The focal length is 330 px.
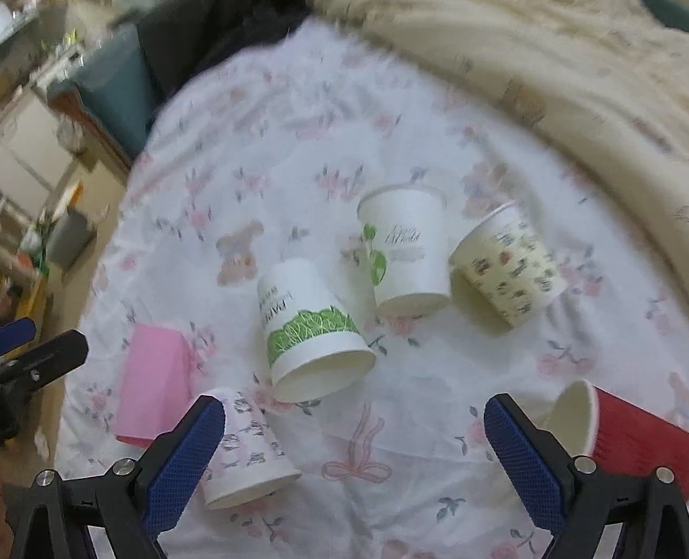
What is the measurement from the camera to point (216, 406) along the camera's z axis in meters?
0.106

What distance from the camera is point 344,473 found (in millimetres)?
199

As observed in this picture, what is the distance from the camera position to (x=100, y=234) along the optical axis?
47.52 inches

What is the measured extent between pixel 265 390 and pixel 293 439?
0.045m

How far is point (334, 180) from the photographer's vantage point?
1.067ft

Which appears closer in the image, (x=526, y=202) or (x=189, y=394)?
(x=189, y=394)

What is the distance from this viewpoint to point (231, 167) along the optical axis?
0.360 meters

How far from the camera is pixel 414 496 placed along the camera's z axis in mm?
181

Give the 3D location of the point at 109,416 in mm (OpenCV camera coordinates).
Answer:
(-241, 132, 245)

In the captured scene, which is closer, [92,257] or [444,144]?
[444,144]

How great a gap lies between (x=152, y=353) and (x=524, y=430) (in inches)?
9.97

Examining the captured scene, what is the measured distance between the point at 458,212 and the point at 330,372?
18.1 cm

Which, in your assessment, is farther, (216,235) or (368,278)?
(216,235)

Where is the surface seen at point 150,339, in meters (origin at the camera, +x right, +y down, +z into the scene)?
(-0.159, 0.046, 0.229)

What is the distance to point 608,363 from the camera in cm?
18.2

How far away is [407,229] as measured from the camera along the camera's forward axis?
21.5 centimetres

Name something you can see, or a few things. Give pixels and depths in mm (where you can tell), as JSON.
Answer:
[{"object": "green-banded white cup", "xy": [310, 337], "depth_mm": 184}, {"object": "cream patterned cup", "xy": [508, 263], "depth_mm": 193}, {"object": "red ribbed cup", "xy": [638, 444]}, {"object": "floral bedsheet", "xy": [410, 505], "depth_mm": 178}, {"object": "green-leaf white cup", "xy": [408, 250], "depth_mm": 211}, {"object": "cream blanket", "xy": [606, 92]}]

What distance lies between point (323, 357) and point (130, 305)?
0.807ft
